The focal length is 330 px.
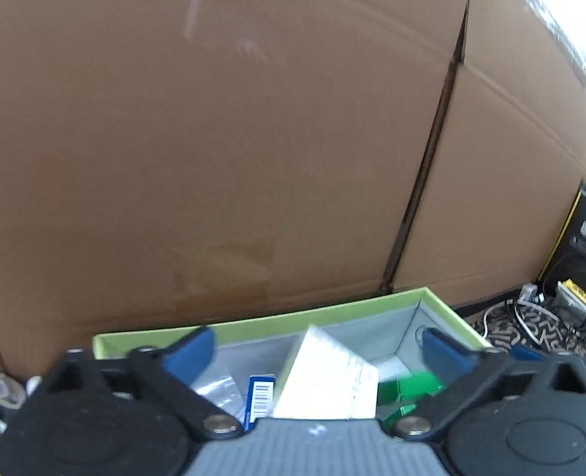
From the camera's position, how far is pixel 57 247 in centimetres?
14.9

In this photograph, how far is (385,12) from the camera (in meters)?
0.175

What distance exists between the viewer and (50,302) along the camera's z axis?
15.7cm

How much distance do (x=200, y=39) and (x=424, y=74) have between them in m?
0.165

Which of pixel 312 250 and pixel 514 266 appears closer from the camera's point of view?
pixel 312 250

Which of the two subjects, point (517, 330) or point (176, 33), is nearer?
point (176, 33)

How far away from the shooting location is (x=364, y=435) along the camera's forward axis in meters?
0.052

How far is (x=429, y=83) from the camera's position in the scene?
0.220 m

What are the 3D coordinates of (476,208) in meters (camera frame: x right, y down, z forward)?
(0.204, -0.035, 0.326)

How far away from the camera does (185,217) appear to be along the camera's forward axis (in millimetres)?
182

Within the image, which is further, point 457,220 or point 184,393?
point 457,220

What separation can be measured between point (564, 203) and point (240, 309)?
2.073 ft

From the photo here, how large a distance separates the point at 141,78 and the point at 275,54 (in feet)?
0.239

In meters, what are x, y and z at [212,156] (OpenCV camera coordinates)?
(-0.044, -0.045, 0.174)

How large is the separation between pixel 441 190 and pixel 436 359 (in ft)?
0.677

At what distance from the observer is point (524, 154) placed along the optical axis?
1.084 feet

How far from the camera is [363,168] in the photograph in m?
0.229

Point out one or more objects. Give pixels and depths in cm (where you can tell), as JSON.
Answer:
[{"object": "white carton", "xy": [329, 383]}, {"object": "patterned cloth", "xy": [581, 334], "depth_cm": 41.6}, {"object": "tape roll", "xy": [0, 387]}, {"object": "green-rimmed storage box", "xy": [271, 319], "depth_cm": 22.1}, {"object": "blue barcoded pack", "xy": [260, 394], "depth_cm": 19.8}]
